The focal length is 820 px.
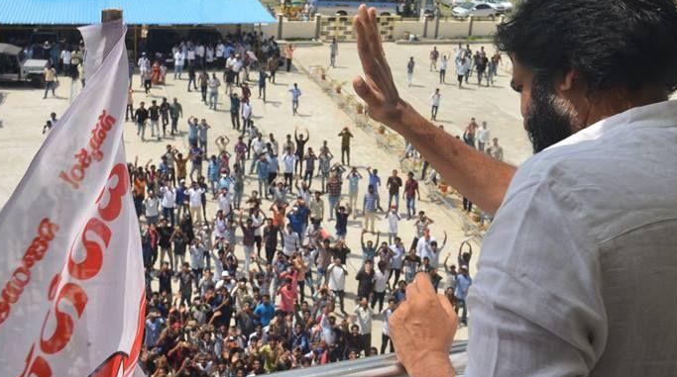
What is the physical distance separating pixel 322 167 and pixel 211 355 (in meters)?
9.45

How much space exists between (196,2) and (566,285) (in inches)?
1273

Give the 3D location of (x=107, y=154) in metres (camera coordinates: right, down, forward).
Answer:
(-0.66, -0.10, 2.35)

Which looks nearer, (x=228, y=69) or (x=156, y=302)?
(x=156, y=302)

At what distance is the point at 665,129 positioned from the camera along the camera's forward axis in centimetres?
126

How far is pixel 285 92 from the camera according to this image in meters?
27.6

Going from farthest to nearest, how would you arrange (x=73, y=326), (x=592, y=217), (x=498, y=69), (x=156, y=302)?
1. (x=498, y=69)
2. (x=156, y=302)
3. (x=73, y=326)
4. (x=592, y=217)

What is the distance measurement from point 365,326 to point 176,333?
8.61ft

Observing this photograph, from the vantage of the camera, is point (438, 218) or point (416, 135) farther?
point (438, 218)

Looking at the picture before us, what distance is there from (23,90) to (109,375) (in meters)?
25.8

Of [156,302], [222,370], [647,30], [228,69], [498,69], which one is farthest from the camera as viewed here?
[498,69]

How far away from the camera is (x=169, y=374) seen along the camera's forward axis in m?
8.15

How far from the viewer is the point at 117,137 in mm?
2394

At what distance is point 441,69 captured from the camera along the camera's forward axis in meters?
30.7

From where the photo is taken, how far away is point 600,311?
1.08 meters

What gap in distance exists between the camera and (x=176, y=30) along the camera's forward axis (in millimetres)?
30442

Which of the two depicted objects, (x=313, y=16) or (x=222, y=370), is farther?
(x=313, y=16)

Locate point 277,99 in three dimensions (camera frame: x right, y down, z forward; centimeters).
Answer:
(-199, -289, 2662)

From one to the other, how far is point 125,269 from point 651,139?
4.88 feet

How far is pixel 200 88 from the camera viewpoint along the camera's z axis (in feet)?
88.7

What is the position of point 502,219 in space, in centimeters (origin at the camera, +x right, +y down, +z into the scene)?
(22, 4, 113)

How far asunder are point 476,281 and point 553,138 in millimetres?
396

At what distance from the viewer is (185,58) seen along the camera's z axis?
28.8 m
